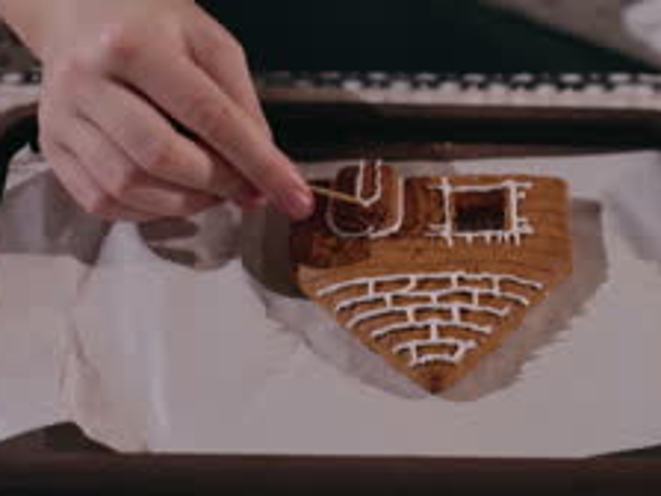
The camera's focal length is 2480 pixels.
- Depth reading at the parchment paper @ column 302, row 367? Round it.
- 107 centimetres.
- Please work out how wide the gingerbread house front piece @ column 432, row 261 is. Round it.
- 12 centimetres.
